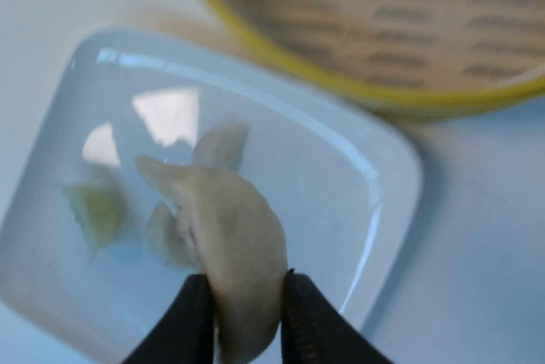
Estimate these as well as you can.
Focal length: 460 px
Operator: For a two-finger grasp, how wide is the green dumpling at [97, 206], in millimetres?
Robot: 31 mm
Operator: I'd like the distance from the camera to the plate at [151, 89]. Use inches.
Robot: 11.7 in
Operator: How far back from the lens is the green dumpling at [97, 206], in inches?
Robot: 11.5 in
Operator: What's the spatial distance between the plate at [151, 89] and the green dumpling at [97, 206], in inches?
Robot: 3.3 in
